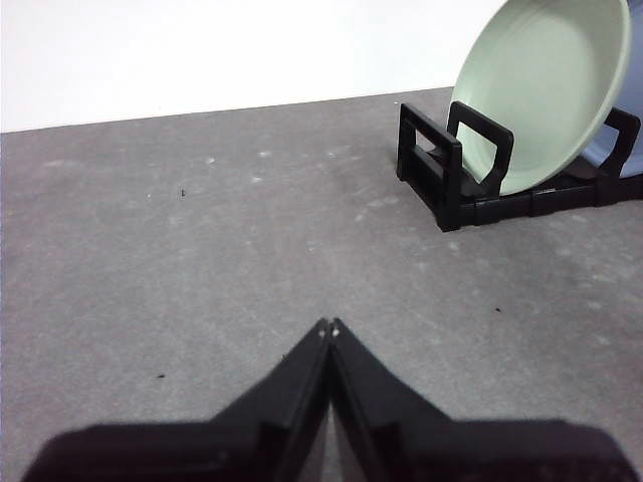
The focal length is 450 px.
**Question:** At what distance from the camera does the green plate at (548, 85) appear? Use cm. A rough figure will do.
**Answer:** Estimated at 40 cm.

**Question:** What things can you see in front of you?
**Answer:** Two plates and a black dish rack

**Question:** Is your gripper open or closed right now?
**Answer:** It looks closed

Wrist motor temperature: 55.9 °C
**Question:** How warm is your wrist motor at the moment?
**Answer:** My wrist motor is at 55.9 °C.

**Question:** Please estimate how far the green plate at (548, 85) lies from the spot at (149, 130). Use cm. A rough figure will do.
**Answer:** That's roughly 49 cm.

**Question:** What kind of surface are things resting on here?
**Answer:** They are resting on a flat, grey surface with a few dark specks.

